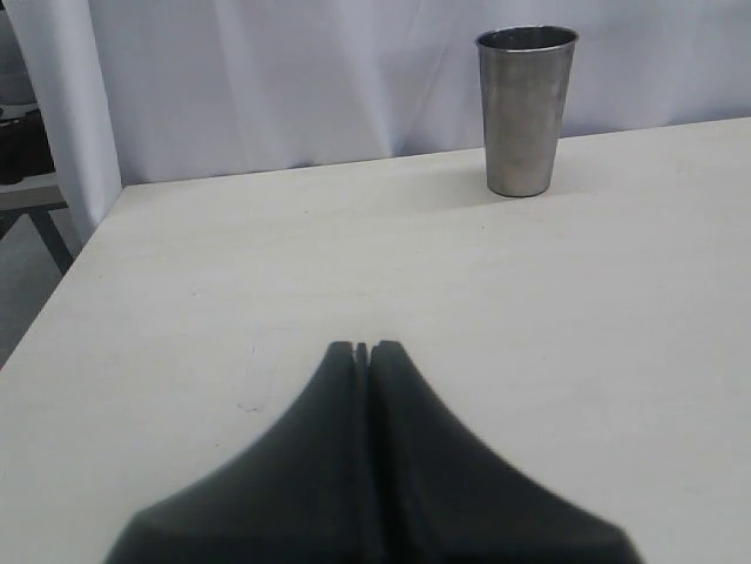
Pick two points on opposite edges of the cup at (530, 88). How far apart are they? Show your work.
Real size ≈ 15.6 cm
Opposite edges: (526, 28), (539, 193)
Apparent size = √((539 - 526)² + (193 - 28)²) = 166 px
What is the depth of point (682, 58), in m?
0.64
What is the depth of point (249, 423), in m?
0.35
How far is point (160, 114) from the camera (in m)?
0.62
